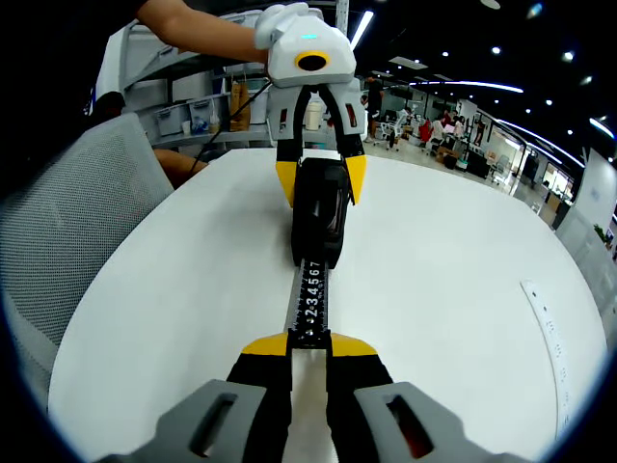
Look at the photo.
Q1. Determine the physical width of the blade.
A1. 2.2 cm

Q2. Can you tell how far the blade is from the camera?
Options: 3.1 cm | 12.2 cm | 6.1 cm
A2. 12.2 cm

